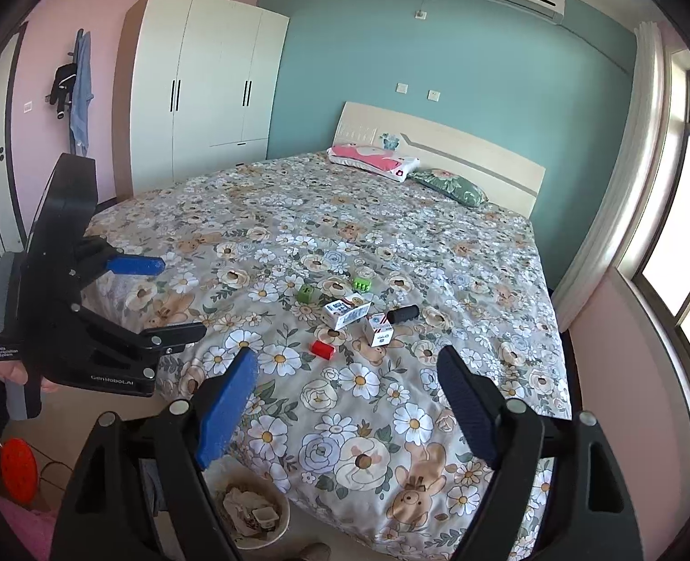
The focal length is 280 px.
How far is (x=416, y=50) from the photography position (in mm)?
1657

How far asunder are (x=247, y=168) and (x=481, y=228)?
140.4 centimetres

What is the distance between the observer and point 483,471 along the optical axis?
0.36 metres

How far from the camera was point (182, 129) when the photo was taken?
177.4cm

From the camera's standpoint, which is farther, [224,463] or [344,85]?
[344,85]

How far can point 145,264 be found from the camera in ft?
0.67

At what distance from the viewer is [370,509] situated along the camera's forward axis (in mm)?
313

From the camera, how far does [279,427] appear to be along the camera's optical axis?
0.39 m

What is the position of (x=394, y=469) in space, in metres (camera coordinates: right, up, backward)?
(0.078, -0.300, -0.361)

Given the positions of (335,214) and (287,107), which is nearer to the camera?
(335,214)

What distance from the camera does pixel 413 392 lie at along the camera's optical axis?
49.6 cm

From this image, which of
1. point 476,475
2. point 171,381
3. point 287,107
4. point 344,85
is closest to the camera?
point 476,475

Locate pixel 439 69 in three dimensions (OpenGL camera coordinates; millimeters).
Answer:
(759, 1703, -1660)

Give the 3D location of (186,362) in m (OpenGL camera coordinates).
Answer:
(-0.307, -0.159, -0.457)

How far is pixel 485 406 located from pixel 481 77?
94.76 inches

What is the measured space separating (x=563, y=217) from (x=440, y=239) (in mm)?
1480

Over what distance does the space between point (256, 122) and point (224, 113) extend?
0.45m

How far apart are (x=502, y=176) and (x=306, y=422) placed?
2136 millimetres

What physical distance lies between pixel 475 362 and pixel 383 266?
1.313 ft

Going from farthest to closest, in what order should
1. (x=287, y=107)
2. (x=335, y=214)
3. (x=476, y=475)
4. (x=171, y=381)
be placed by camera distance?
(x=287, y=107)
(x=335, y=214)
(x=171, y=381)
(x=476, y=475)

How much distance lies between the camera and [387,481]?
34.5cm

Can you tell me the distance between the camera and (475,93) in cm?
162.6
